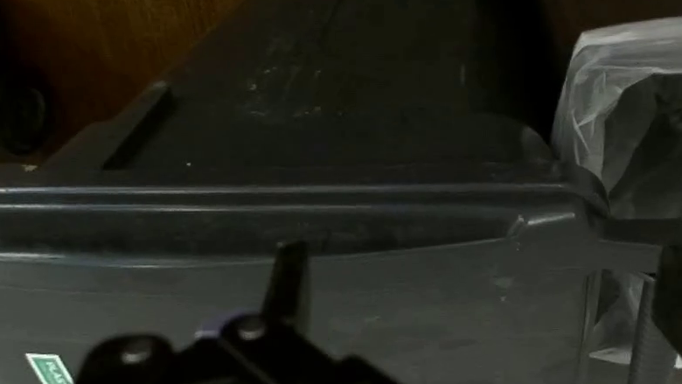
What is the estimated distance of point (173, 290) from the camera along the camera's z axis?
49.6cm

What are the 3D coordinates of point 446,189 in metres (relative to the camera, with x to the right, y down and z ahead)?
(0.074, -0.002, 0.449)

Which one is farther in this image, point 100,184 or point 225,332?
point 100,184

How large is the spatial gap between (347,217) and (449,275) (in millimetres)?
84

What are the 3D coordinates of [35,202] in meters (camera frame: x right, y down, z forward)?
(-0.241, 0.008, 0.515)

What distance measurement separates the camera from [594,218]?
1.424 feet

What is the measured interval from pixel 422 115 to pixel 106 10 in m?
1.274

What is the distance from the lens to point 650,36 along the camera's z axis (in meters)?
0.539

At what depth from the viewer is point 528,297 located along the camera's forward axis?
1.510 feet

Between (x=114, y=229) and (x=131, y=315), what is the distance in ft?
0.240

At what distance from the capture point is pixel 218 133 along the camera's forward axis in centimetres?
66.8

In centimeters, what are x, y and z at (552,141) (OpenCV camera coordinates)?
(20.9, -5.0, 62.8)

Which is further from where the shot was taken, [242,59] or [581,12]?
[242,59]

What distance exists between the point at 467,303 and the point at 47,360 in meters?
0.380

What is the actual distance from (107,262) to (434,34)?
1.662 ft

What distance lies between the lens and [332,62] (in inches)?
31.02

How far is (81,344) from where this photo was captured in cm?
55.9

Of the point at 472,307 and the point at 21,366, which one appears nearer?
the point at 472,307

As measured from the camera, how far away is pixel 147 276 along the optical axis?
0.492 meters

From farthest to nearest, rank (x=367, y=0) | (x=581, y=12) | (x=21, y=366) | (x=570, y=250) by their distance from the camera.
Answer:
(x=367, y=0) > (x=581, y=12) > (x=21, y=366) > (x=570, y=250)

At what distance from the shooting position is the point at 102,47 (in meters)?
1.699

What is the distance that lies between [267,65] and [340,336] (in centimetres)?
42.7

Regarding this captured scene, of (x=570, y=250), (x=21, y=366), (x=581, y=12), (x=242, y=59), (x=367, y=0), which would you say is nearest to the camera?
(x=570, y=250)
